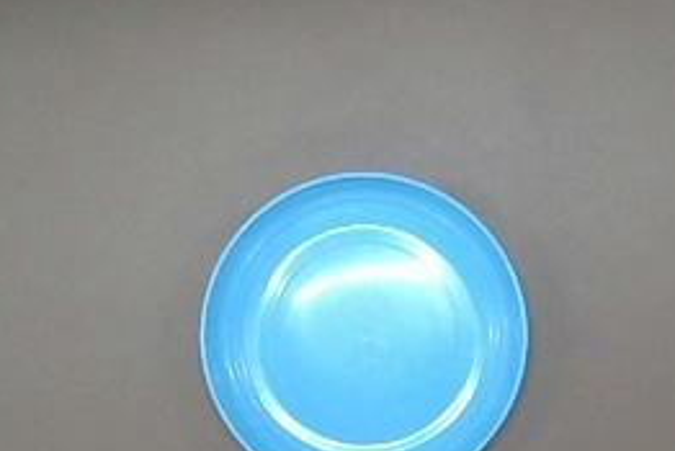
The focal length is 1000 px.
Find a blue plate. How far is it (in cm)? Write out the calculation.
Position in the image: (364, 315)
Endpoints: (249, 221), (477, 449)
Apparent span = √((477 - 249)² + (449 - 221)²) = 322 px
True span ≈ 19.5 cm
Distance from the camera = focal length × true span / apparent span = 1000 × 19.5 / 322 = 60.6 cm
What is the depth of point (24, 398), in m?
0.626
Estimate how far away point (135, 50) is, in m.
0.626
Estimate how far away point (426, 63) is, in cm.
62.5
